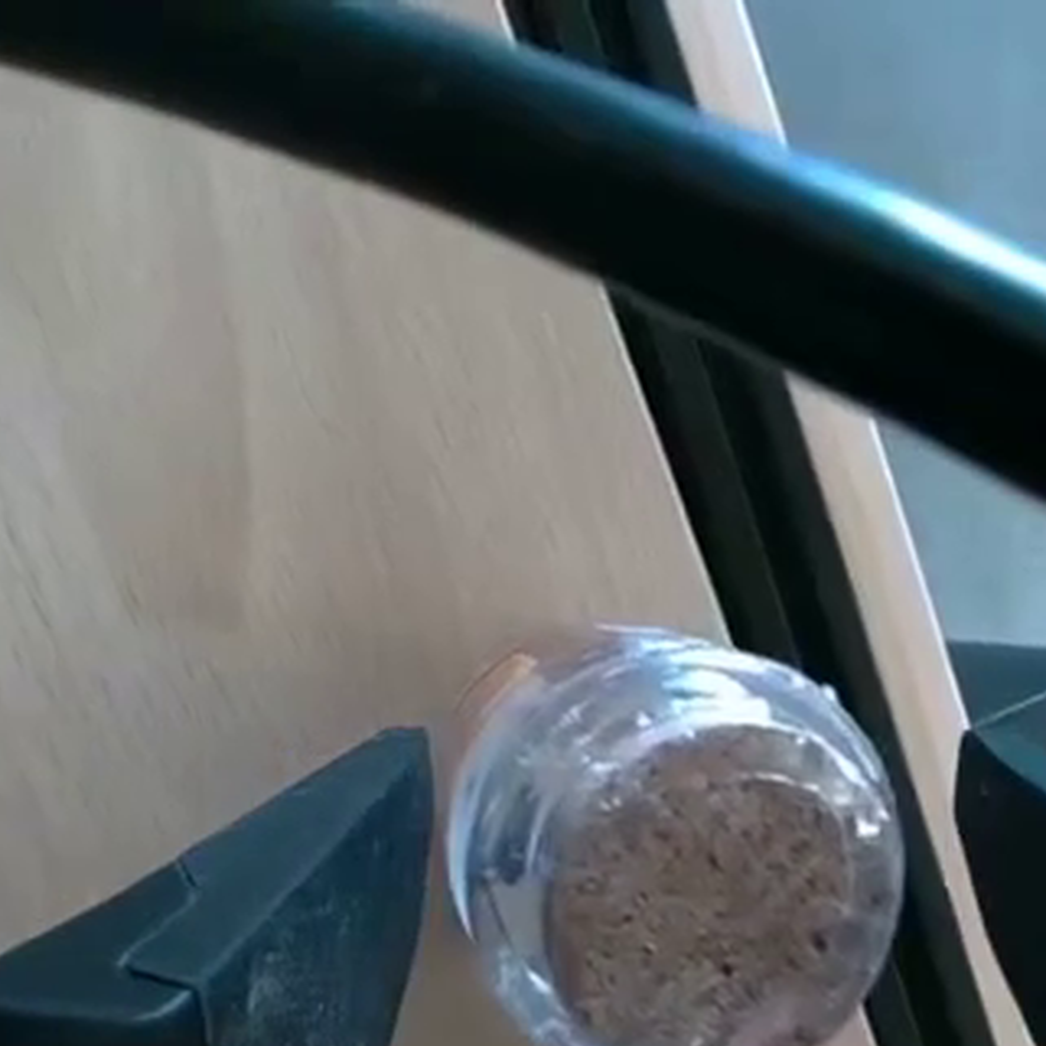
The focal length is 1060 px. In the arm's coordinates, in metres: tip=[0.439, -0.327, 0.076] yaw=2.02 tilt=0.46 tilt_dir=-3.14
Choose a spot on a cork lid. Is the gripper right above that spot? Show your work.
Cork lid: pixel (676, 865)
Going straight down, the gripper lands at: (700, 773)
Error right in the picture ≈ -0.007 m
Error up in the picture ≈ -0.007 m
Picture right, in the arm's axes = (cos(yaw), sin(yaw)) = (cos(2.02), sin(2.02)) = (-0.434, 0.901)
Picture up, in the arm's axes = (-sin(yaw), cos(yaw)) = (-0.901, -0.434)
Move = error right × picture right + error up × picture up = -0.007 × (-0.434, 0.901) + (-0.007) × (-0.901, -0.434) = (0.009, -0.003) m
New position = tip + move = (0.439, -0.327) + (0.009, -0.003) = (0.448, -0.330) m
Length of the move = √(0.009² + (-0.003)²) = 0.009 m
Lined up (within 0.02 m)? 0.009 < 0.02, so yes
